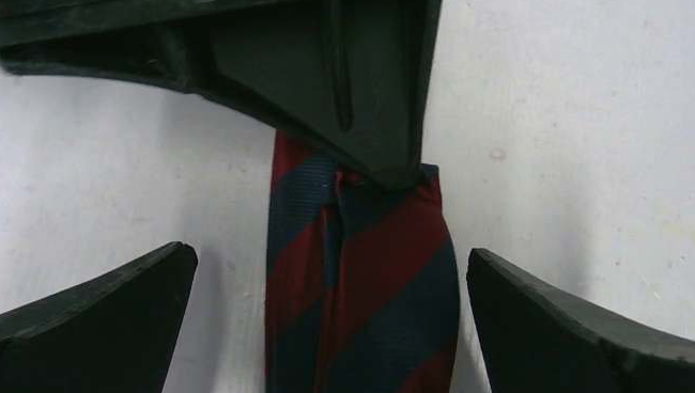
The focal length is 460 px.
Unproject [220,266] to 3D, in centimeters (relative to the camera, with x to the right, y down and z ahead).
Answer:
(-4.6, 2.5, 16.7)

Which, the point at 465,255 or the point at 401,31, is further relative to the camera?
the point at 465,255

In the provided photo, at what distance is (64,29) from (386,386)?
11.8cm

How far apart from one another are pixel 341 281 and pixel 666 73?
155 mm

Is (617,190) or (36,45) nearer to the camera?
(36,45)

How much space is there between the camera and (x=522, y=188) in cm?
17.3

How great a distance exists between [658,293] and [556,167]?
57 millimetres

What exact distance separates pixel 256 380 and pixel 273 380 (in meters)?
0.012

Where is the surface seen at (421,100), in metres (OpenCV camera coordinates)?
(0.021, -0.027, 0.131)

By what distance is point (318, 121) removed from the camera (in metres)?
0.133

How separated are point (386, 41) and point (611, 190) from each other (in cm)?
10.9

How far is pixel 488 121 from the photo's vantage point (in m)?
0.180

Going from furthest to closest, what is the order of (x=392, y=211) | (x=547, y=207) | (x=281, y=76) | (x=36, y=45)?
(x=547, y=207) > (x=392, y=211) > (x=281, y=76) > (x=36, y=45)

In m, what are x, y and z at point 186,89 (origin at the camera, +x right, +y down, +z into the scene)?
(-0.039, -0.026, 0.112)

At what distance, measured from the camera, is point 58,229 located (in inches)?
6.75

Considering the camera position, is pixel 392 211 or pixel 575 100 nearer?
pixel 392 211

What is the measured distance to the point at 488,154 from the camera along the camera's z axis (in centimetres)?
17.6

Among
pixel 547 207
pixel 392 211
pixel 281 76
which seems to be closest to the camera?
pixel 281 76

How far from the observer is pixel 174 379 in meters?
0.158

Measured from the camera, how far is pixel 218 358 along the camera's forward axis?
159 millimetres

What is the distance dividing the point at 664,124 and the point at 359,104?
12.8cm

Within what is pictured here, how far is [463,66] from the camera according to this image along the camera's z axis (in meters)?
0.186

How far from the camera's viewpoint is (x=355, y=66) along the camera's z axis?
4.87 inches
